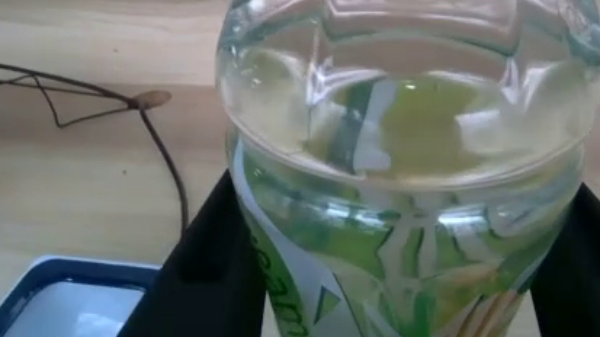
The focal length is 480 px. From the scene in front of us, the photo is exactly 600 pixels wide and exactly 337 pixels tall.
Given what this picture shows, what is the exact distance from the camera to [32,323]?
242 mm

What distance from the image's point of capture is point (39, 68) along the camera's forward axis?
0.634 meters

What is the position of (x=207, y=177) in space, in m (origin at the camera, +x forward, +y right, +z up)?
(0.431, -0.080, -0.008)

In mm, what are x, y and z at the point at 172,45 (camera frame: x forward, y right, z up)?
(562, -144, 140)

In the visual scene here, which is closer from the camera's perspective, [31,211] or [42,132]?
[31,211]

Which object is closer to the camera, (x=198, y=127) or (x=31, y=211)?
(x=31, y=211)

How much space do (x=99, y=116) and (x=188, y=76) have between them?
0.346ft

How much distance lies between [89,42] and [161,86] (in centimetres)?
9.6

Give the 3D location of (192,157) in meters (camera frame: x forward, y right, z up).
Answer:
(0.461, -0.099, 0.010)

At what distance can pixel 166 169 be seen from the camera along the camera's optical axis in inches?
17.77

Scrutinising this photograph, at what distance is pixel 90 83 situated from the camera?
0.610 m

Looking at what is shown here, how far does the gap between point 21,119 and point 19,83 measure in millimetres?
41

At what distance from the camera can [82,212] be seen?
1.357 feet

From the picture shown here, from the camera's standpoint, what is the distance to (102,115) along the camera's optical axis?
55.3cm

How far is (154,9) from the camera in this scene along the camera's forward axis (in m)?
0.540

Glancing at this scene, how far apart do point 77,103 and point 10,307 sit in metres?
0.375

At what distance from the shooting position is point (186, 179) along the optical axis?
433 millimetres

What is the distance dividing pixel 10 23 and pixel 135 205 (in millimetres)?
348

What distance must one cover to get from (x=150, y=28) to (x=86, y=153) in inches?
6.34

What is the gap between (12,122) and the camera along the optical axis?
1.843 feet
